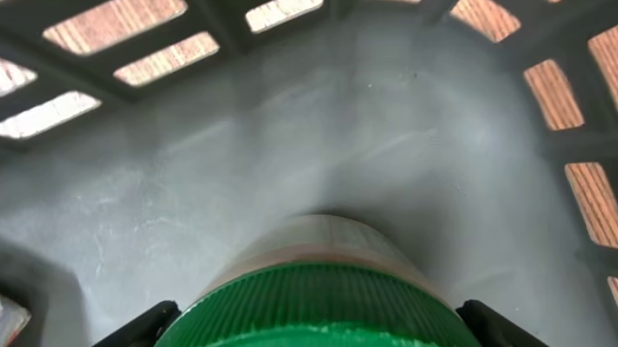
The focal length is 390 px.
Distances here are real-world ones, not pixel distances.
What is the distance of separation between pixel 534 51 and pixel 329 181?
0.067 meters

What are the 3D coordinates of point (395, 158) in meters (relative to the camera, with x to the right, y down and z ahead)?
(0.028, -0.005, 0.124)

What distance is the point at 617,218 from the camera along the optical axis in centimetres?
9.4

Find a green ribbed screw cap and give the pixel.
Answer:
(321,326)

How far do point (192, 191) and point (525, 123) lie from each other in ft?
0.347

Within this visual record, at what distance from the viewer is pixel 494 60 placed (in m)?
0.109

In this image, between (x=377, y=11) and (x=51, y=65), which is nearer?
(x=51, y=65)

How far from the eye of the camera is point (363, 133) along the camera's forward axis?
0.407 feet

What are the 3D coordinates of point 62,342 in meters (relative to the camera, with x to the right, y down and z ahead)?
(-0.084, 0.058, 0.131)

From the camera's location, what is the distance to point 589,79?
0.086 meters

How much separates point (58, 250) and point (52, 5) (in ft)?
0.300

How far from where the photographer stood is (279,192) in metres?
0.126

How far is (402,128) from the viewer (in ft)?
0.405

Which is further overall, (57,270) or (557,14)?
(57,270)

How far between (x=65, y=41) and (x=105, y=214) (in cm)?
6.6

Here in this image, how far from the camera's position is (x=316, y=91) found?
0.124 meters

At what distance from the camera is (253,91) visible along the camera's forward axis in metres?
0.124
